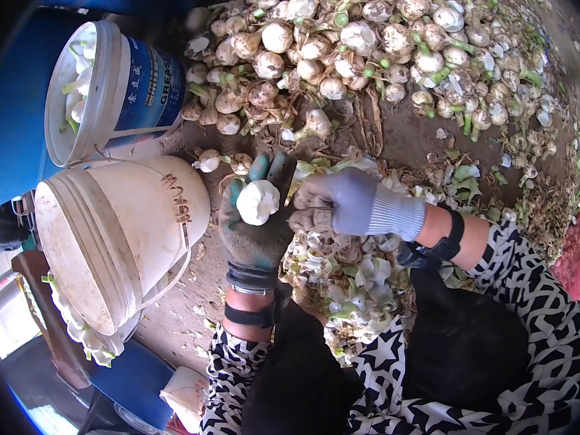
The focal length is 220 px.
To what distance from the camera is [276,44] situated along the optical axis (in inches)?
11.88

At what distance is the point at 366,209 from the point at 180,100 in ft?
1.526

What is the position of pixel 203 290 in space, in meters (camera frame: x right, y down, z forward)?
(-0.281, 0.233, 0.656)

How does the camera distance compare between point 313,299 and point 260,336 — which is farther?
point 313,299

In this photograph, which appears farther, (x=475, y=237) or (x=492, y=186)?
(x=492, y=186)

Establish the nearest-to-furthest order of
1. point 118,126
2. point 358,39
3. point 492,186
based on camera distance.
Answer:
point 358,39
point 118,126
point 492,186

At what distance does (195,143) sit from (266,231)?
35.2 centimetres

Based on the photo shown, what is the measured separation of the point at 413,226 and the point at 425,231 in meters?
0.016

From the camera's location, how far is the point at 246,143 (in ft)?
1.573

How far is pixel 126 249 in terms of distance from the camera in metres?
0.257

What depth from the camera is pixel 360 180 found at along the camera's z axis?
0.752 feet

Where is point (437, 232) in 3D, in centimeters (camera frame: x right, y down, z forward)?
(16.8, 1.8, 21.5)

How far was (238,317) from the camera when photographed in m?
0.284

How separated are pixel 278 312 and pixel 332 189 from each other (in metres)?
0.226

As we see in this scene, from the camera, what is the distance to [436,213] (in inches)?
8.52

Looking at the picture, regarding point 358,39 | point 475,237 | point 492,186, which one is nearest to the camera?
point 475,237

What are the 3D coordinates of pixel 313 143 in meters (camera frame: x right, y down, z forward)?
(0.048, -0.158, 0.456)

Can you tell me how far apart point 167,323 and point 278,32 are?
1.038 meters

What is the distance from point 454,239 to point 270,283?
0.800ft

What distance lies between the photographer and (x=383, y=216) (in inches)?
8.89

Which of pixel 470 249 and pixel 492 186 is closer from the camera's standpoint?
pixel 470 249

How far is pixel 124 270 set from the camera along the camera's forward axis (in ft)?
0.821

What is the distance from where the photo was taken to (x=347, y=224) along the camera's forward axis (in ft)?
0.766
